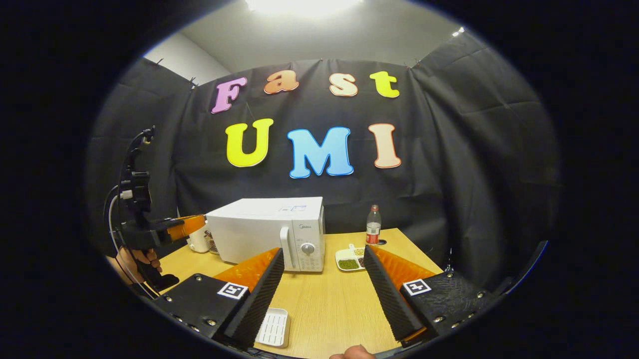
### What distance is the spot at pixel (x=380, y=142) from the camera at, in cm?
~84.7 cm

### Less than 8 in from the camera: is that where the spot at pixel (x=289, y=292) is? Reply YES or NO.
NO

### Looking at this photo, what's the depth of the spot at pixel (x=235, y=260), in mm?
~480 mm

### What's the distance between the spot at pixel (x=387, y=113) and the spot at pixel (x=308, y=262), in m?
~0.974 m

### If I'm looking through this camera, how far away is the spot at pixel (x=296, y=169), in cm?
~85.7 cm

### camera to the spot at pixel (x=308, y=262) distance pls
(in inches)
~18.3 in

